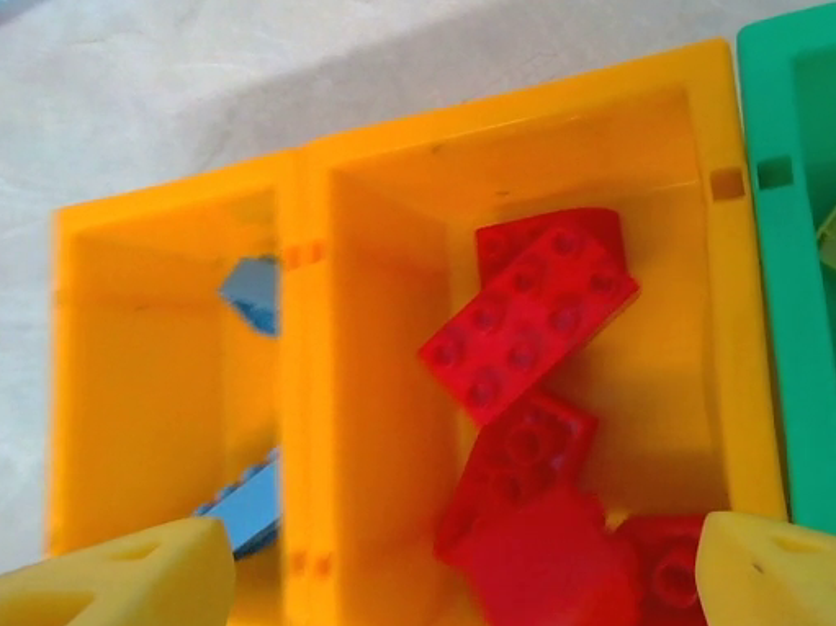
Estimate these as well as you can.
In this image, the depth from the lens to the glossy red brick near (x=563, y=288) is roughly 190 millimeters.
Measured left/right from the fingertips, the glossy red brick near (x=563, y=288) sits 31 millimeters right.
